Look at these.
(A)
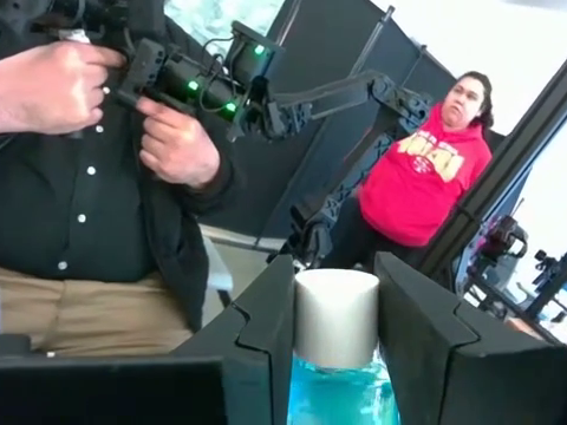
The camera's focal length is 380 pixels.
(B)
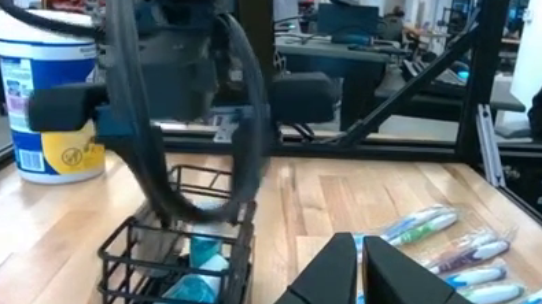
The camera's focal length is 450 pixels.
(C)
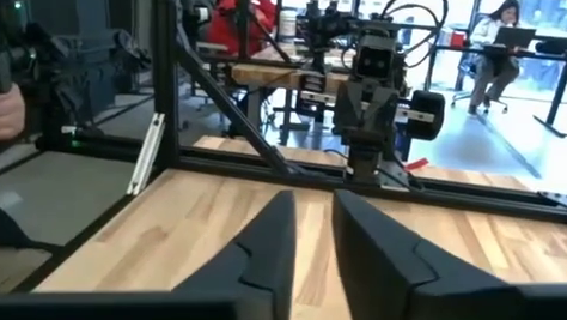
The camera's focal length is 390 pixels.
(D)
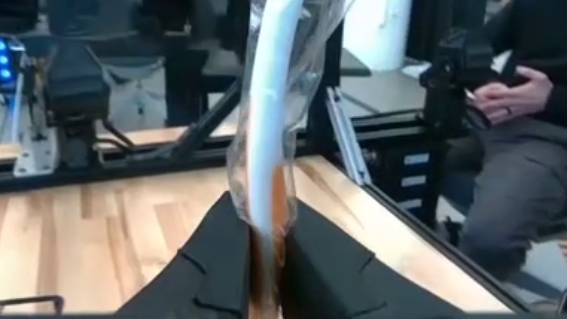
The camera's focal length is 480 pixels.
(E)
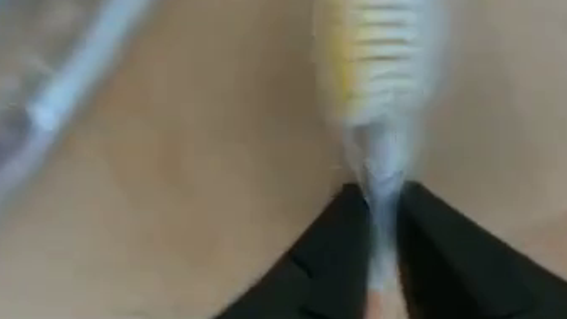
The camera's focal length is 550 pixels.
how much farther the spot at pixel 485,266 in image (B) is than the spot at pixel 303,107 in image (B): 17 cm
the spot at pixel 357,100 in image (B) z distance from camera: 120 cm
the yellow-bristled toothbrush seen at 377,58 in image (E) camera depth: 10 cm
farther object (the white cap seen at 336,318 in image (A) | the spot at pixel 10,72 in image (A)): the spot at pixel 10,72 in image (A)
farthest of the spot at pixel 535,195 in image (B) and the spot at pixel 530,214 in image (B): the spot at pixel 535,195 in image (B)
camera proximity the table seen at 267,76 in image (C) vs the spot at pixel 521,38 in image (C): the table seen at 267,76 in image (C)
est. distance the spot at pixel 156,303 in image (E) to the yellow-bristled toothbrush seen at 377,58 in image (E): 7 cm
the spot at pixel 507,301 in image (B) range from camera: 40 cm
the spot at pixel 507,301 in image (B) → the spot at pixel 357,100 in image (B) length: 85 cm
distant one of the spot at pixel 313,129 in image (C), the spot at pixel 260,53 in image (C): the spot at pixel 313,129 in image (C)
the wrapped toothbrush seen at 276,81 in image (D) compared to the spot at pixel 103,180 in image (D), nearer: the wrapped toothbrush seen at 276,81 in image (D)
